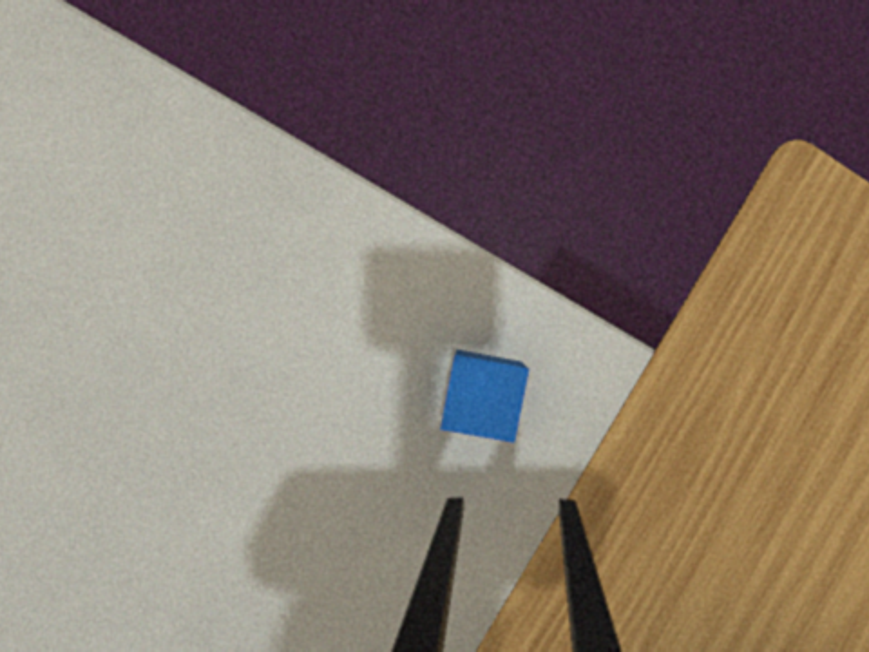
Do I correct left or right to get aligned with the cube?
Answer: Left.
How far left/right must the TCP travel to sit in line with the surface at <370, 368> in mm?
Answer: Left 60 millimeters.
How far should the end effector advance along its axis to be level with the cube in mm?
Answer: About 69 millimeters.
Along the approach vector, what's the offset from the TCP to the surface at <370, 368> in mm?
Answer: About 94 millimeters.
